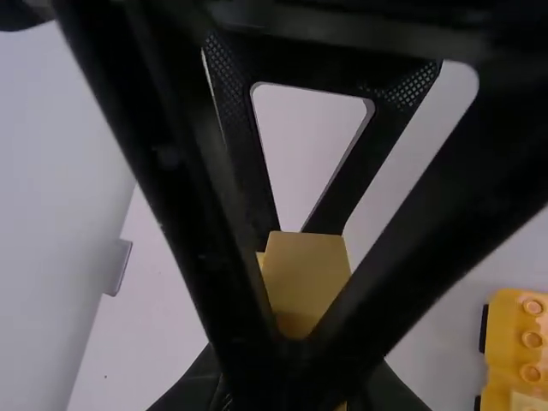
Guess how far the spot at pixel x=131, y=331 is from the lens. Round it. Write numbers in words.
Thirty-five centimetres
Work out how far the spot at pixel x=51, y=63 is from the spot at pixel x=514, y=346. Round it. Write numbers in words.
Forty-seven centimetres
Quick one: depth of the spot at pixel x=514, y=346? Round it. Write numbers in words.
Seventeen centimetres
